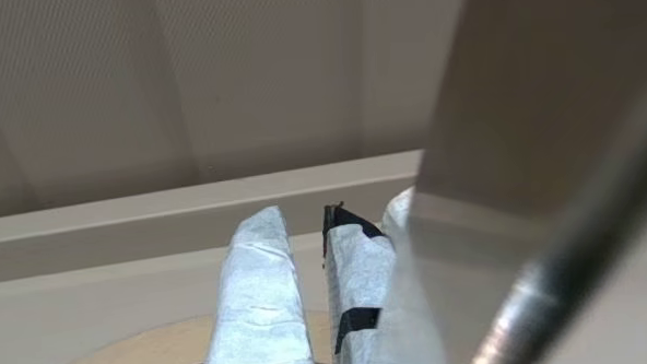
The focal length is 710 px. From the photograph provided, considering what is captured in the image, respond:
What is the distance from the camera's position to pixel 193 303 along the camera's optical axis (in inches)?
11.54

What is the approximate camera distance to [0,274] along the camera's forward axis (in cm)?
28.7

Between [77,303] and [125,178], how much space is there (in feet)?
0.188

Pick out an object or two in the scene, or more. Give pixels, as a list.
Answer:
- handle [541,301]

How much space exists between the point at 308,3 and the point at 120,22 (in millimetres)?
65

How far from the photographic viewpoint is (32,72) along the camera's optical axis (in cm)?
25.2

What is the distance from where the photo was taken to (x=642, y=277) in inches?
11.95

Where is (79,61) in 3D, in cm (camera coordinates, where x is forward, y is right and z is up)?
(25.3, -8.8, 4.3)

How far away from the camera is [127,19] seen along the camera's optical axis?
0.244 m

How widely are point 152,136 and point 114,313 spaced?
7.6 cm

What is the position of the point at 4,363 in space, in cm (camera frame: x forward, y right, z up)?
(26.9, -12.9, -7.3)

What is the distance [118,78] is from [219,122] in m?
0.045

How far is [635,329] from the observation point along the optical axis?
0.288 meters

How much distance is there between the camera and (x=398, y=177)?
0.303 m

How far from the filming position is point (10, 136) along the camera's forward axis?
27.1 centimetres
